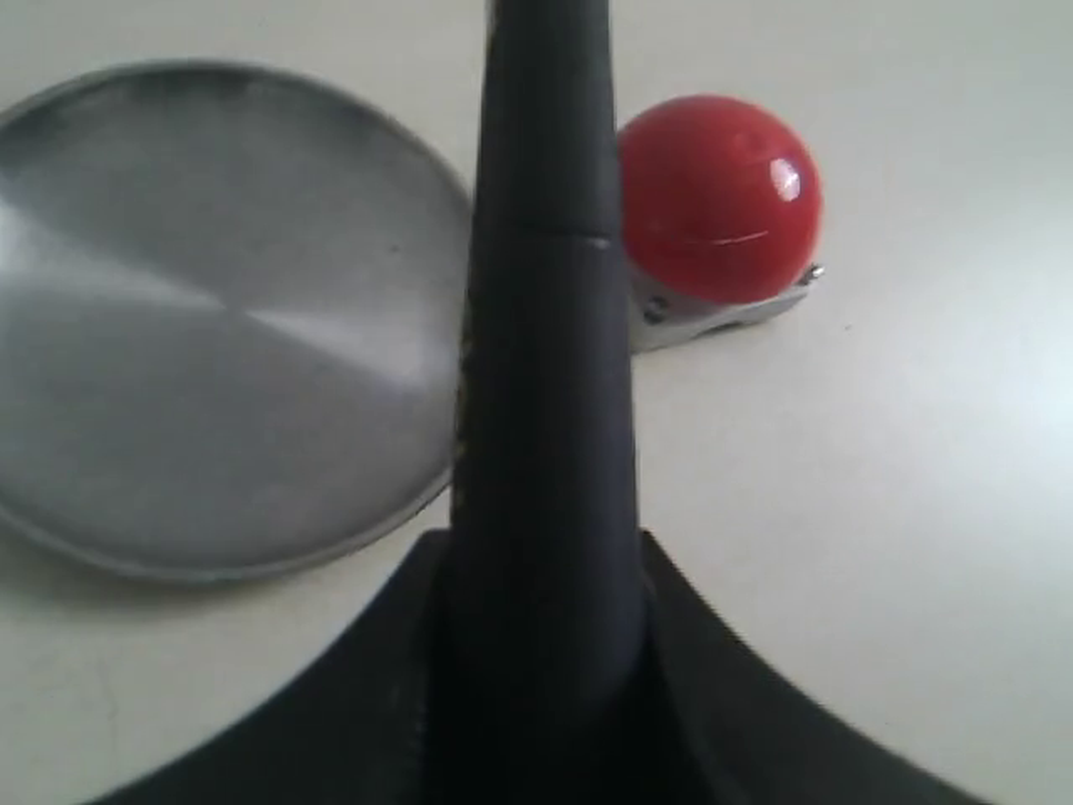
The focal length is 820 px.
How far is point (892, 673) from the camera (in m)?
0.320
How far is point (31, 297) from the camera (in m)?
0.287
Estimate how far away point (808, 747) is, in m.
0.065
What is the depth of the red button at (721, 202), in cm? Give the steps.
True span ≈ 9.1 cm
Edge pixels: (714, 96), (731, 326)
Span in pixels = √((731 - 714)² + (326 - 96)²) = 231 px
Distance = focal length · true span / span in pixels = 820 · 9.1 / 231 = 32.3 cm
